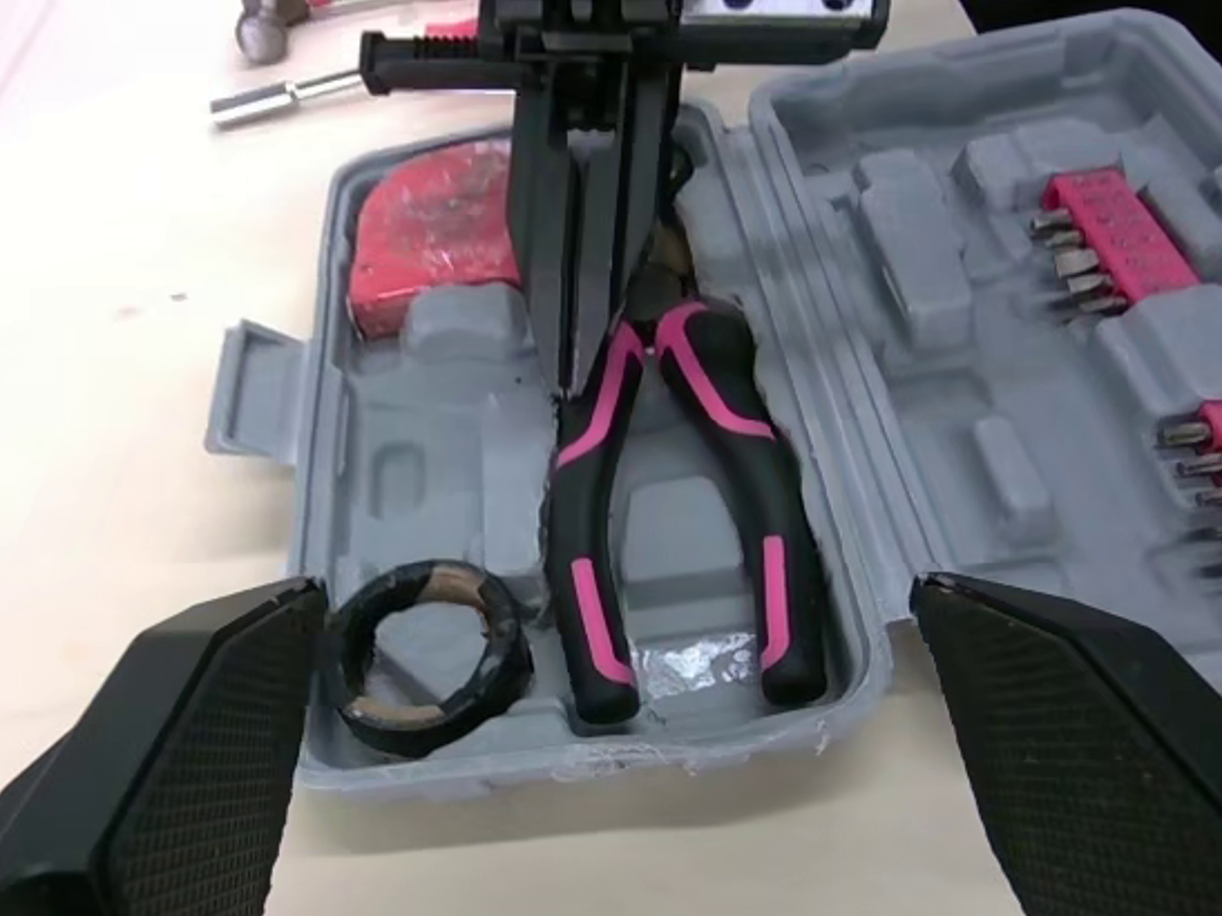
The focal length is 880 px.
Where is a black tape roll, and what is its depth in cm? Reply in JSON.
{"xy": [401, 729], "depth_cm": 16.9}
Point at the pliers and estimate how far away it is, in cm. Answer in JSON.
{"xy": [702, 342], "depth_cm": 20.9}
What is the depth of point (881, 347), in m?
0.207
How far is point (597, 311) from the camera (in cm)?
19.8
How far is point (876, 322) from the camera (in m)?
0.209
